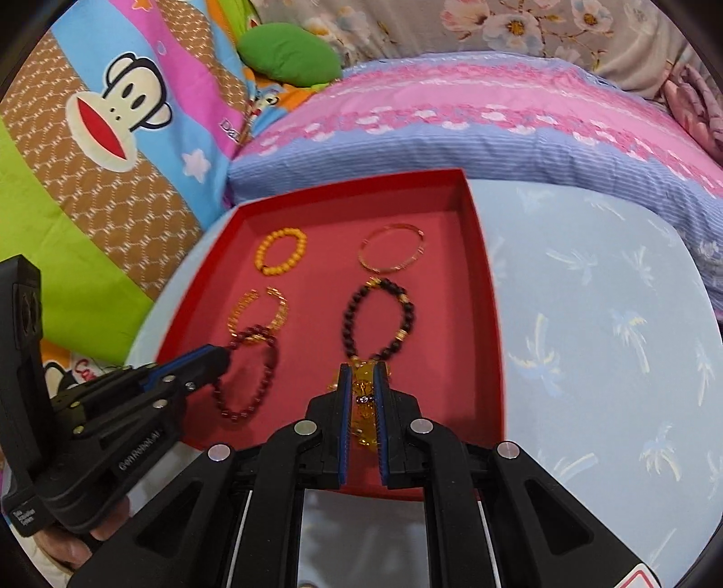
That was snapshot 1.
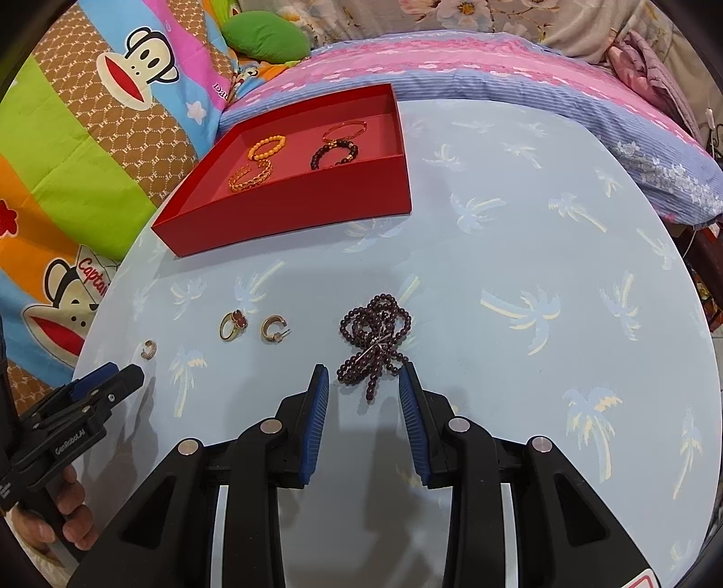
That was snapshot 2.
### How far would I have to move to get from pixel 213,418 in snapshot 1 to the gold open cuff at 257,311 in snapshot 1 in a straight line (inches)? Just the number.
4.1

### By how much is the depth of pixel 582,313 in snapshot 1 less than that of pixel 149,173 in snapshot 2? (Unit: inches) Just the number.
6.7

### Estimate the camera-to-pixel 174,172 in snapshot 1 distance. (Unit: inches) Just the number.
12.5

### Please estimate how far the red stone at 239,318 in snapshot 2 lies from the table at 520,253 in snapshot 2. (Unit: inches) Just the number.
7.7

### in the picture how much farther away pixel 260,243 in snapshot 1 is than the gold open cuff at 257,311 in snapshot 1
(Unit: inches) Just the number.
2.4

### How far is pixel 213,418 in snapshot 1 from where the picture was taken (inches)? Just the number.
7.5

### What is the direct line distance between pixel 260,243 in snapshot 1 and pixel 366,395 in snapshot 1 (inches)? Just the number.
9.6

